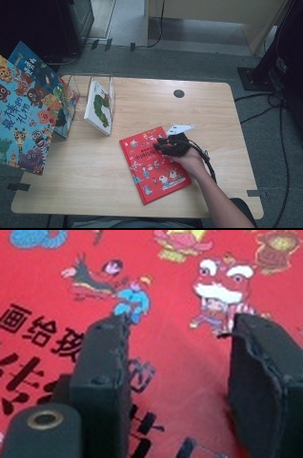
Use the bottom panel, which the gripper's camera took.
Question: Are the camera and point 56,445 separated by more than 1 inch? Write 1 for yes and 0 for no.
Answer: 1

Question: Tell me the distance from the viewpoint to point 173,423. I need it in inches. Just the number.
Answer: 4.4

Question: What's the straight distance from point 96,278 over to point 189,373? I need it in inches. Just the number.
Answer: 1.8

